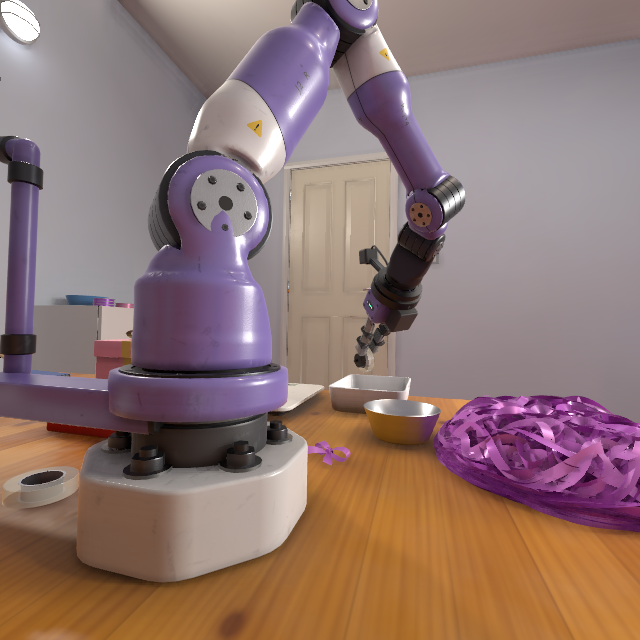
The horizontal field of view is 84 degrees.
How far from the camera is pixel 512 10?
2049 millimetres

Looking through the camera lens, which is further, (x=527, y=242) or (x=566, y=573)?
(x=527, y=242)

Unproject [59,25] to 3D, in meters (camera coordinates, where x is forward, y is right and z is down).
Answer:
(1.712, -1.269, -1.435)

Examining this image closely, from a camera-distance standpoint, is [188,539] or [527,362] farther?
[527,362]

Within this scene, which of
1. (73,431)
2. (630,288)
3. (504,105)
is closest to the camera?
(73,431)

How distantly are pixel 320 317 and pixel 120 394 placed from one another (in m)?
2.532

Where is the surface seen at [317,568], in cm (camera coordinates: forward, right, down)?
(19.0, -0.1, 13.4)

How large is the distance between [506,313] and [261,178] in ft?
8.184

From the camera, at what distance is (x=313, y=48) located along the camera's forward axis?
0.267 m

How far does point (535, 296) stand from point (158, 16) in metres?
2.952

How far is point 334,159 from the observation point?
2.717 meters

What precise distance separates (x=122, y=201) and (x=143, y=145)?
17.31 inches

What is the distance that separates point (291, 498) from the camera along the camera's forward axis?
0.222 meters

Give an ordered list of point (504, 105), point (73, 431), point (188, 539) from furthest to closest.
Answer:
point (504, 105) → point (73, 431) → point (188, 539)

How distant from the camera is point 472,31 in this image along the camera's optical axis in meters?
2.197

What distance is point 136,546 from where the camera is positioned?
0.588 ft

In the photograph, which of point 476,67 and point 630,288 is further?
point 476,67

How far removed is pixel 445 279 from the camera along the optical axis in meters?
2.487

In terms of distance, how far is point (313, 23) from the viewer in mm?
281

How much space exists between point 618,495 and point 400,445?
0.194 m

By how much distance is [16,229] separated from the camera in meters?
0.286

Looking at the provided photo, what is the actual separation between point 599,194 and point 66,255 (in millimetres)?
3140

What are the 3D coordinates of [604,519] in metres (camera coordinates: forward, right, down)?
(0.236, 0.191, 0.134)
